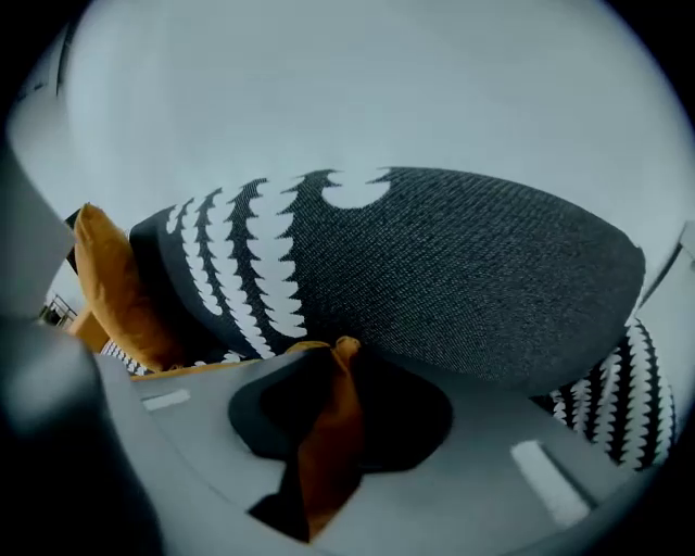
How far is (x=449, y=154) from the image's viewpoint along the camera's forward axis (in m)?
0.10

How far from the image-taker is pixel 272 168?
145 mm

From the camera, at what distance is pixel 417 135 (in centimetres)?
10.6

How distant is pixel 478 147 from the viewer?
0.10 metres

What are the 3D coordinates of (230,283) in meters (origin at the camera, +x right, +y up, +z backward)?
(-0.139, -0.012, -0.171)

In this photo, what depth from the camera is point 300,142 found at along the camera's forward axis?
13.0 cm

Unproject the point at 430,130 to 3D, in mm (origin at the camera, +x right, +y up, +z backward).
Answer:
(68, 119, -102)

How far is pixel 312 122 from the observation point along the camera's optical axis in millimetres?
116

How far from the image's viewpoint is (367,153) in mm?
122

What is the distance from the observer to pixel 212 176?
0.541ft

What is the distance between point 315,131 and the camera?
4.80 inches
